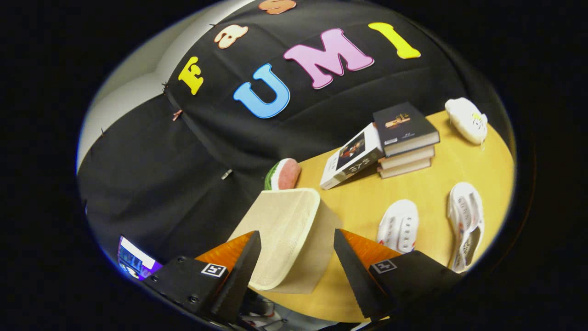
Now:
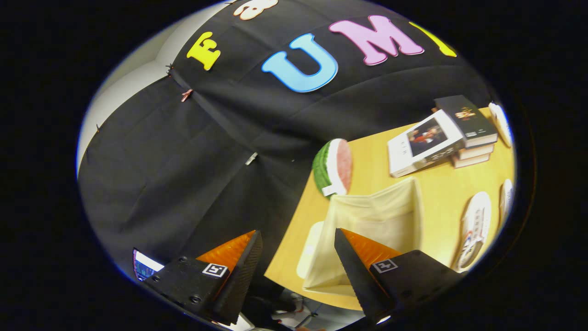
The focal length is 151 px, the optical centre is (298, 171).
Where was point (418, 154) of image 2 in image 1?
[340, 167]
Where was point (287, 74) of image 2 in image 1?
[251, 102]
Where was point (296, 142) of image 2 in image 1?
[262, 161]
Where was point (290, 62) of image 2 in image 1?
[253, 92]
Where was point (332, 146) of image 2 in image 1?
[280, 164]
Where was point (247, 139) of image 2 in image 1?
[224, 157]
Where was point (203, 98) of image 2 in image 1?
[190, 119]
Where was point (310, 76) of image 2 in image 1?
[269, 104]
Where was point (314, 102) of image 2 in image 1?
[274, 126]
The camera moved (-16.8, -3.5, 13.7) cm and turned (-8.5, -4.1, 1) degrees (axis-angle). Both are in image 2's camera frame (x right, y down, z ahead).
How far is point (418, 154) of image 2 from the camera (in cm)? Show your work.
Match in image 1: (340, 167)
Lens distortion: too large to triangulate
Depth by eye ~ 32.5 cm
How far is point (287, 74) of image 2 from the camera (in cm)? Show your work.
Match in image 1: (251, 102)
Lens distortion: too large to triangulate
Depth by eye ~ 56.1 cm
